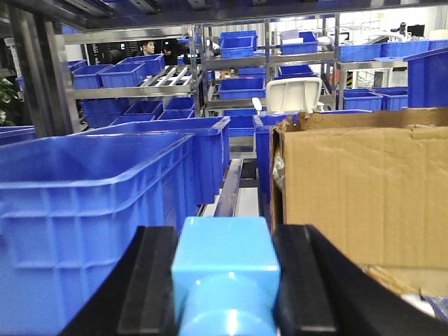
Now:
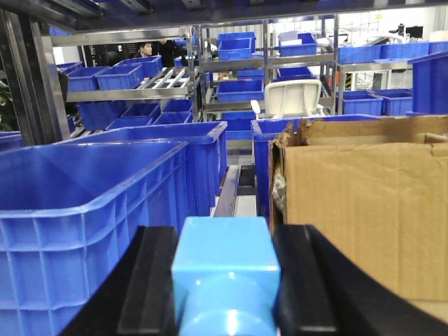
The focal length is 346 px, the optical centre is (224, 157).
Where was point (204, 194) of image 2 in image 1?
[209, 183]
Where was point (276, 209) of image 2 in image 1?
[276, 188]
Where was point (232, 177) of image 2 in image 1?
[235, 169]
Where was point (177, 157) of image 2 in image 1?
[185, 146]
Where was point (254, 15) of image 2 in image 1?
[256, 15]
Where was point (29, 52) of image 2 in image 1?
[43, 50]
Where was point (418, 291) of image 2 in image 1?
[401, 259]
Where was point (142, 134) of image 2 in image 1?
[148, 128]
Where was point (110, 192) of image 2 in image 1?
[131, 169]
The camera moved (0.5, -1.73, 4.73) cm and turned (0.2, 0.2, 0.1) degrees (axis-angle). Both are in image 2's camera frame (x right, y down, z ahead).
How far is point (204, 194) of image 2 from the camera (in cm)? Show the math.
Match in image 1: (209, 183)
Lens distortion: small
With the camera's turn undone = (209, 183) rotated by (-0.2, -0.2, -0.1) degrees = (208, 184)
Shift in y = 184 - 194 = -10 px
Pixels from centre = 184 - 157 = 27 px
Depth = (focal length · move down - pixels from centre · move ahead) / shift = (346 · (-1.73) - 27 · 4.73) / (-10) = (-598.58 - 127.71) / (-10) = -726.29 / (-10) = 72.6 cm
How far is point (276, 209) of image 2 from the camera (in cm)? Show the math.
Match in image 1: (276, 188)
Lens distortion: small
With the camera's turn undone = (276, 188) rotated by (-0.2, -0.2, -0.1) degrees = (275, 189)
Shift in y = 189 - 209 = -20 px
Pixels from centre = 189 - 157 = 32 px
Depth = (focal length · move down - pixels from centre · move ahead) / shift = (346 · (-1.73) - 32 · 4.73) / (-20) = (-598.58 - 151.36) / (-20) = -749.94 / (-20) = 37.5 cm
